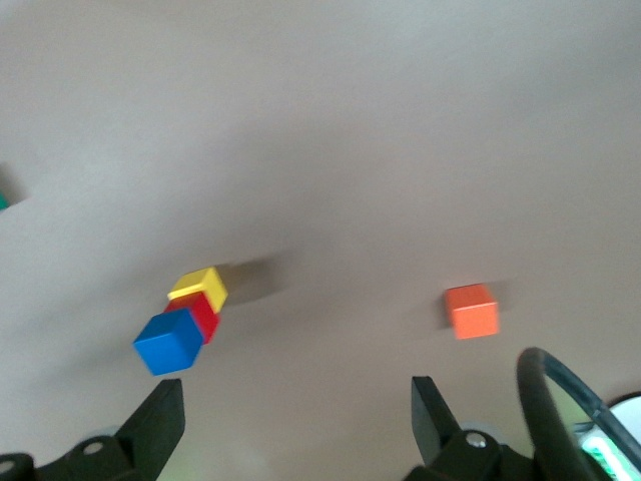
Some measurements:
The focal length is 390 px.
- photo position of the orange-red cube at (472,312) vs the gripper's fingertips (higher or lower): higher
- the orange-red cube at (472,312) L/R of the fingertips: right
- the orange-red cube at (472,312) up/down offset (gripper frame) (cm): 6.7 down
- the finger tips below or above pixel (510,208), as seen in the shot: below
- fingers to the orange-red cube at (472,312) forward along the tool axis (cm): 32.1
